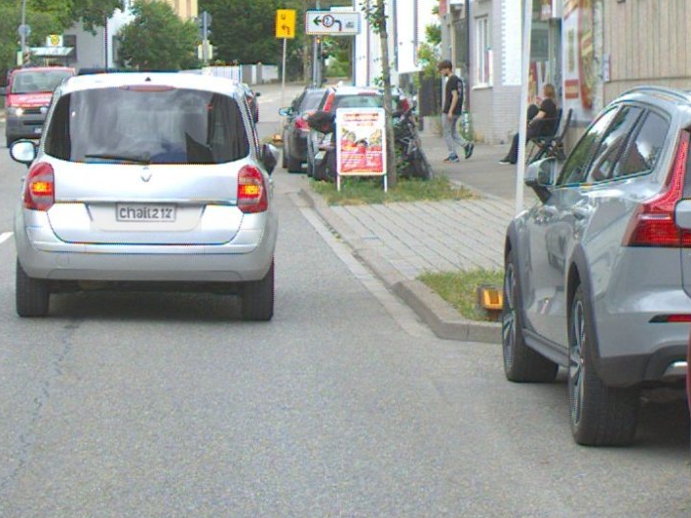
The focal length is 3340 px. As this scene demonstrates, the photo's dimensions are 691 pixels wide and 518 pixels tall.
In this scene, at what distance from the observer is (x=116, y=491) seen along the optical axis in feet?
41.5

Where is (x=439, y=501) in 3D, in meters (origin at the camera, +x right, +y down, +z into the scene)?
(0.34, 0.89, 12.42)

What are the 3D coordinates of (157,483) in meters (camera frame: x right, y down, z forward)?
(-0.73, 0.87, 12.97)

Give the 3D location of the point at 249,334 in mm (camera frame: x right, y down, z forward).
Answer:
(-592, 463, 20686)

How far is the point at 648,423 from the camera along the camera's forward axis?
1364 cm

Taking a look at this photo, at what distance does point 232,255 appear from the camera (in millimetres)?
20320

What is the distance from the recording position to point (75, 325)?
21.1 metres

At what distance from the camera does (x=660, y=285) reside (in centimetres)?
1323

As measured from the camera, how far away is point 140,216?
799 inches

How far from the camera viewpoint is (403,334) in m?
20.8

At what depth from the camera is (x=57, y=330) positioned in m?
20.9

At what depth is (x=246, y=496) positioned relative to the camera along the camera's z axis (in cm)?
1258
